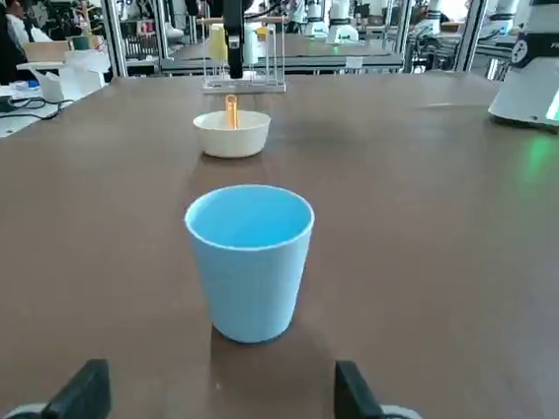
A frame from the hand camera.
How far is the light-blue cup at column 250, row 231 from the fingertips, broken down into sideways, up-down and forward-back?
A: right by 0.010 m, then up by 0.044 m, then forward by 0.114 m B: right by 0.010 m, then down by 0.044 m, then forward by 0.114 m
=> A
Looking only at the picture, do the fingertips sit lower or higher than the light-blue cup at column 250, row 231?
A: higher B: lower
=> B
